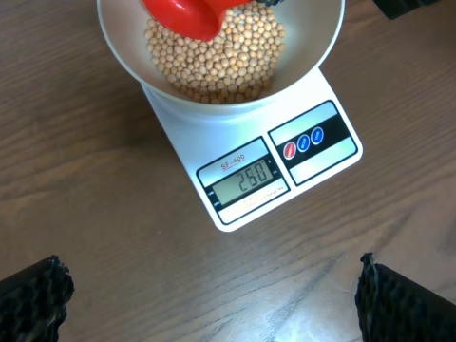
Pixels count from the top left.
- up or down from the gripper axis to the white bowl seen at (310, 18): up
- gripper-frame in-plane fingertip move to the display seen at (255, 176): 0.034 m to the right and 0.051 m down
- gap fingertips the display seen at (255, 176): 0.183 m
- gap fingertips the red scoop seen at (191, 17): 0.203 m
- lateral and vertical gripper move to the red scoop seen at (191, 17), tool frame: 0.019 m to the left and 0.075 m up
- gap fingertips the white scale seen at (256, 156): 0.188 m
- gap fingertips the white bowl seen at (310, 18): 0.218 m
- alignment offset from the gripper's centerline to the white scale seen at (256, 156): 0.036 m to the right and 0.036 m down
